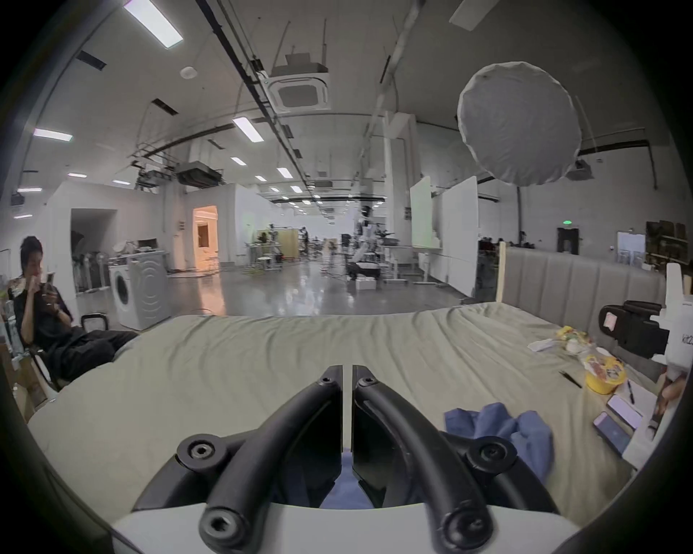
**Which is closest to the camera between the point at (323, 279) and the point at (331, 197)?
Options: the point at (331, 197) | the point at (323, 279)**
the point at (323, 279)

**Depth estimate for the point at (326, 328), please.
Options: 0.85 meters | 0.43 meters | 0.22 meters**
0.85 meters

**is the point at (362, 117) closer than 10 meters to the camera
Options: Yes | No**
Yes

**Guess how far the point at (248, 243) is from the lens.
Options: 6.70 meters | 11.50 meters**
6.70 meters

**Roughly how far is the point at (462, 192) from the point at (248, 243) in the actual scene?
Options: 11.05 meters | 2.39 meters | 3.98 meters | 6.63 meters**
6.63 meters

**In this image, is the point at (462, 192) over 2 meters away from the camera?
Options: No | Yes**
Yes

**What's the range from the camera to the point at (282, 297)?
Options: 5.67 meters | 3.28 meters**
3.28 meters

